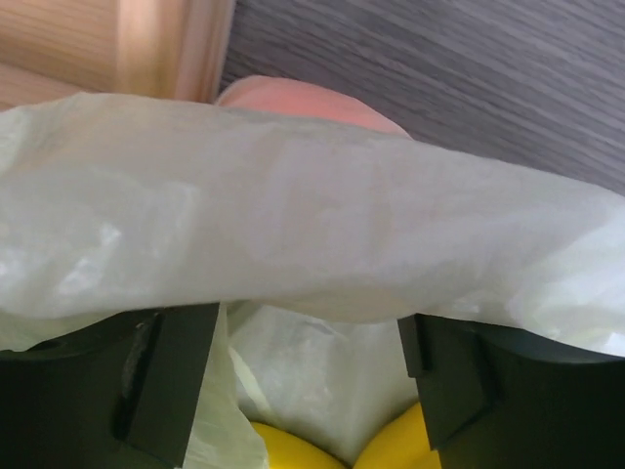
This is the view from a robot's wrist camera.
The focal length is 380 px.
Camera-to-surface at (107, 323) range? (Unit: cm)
9.0

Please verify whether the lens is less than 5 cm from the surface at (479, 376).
No

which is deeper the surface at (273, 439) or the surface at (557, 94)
surface at (273, 439)

